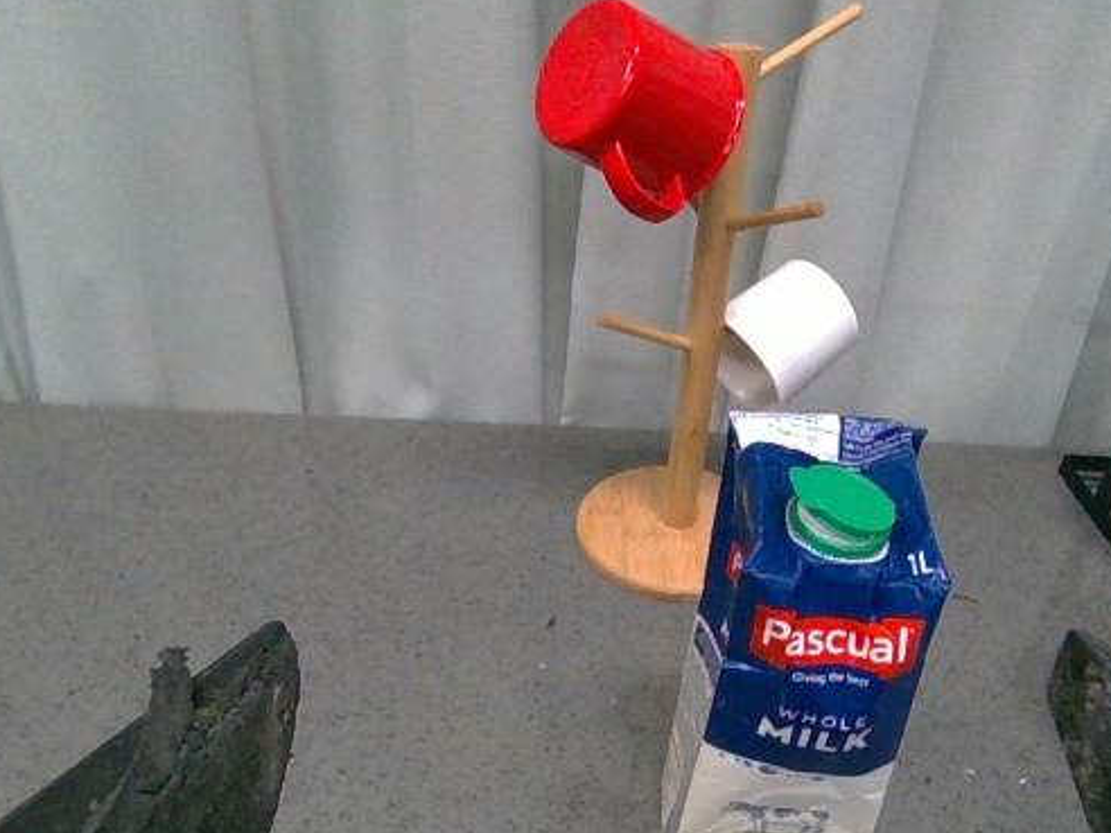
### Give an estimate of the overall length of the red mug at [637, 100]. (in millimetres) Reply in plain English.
Around 94 mm long.

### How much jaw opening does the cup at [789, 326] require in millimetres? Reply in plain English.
Maybe 87 mm.

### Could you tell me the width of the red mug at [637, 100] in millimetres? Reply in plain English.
Roughly 66 mm.

